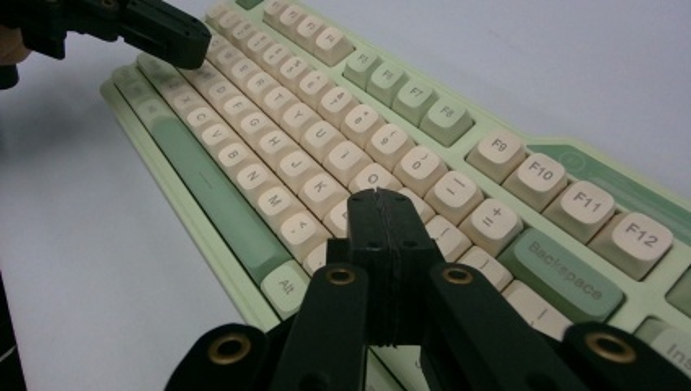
(1) Which is nearer to the camera, would you say: the surface at (x=374, y=25) or the surface at (x=126, y=287)?
Solution: The surface at (x=126, y=287)
(2) Which is nearer to the camera, would you say: the surface at (x=651, y=315) or the surface at (x=290, y=173)?
Solution: The surface at (x=651, y=315)
(3) Which is nearer to the camera, would you say: the surface at (x=470, y=235) or the surface at (x=396, y=341)?
Solution: The surface at (x=396, y=341)
(4) Determine whether the surface at (x=424, y=307) is located at a distance greater than 3 cm from the camera.
Solution: Yes
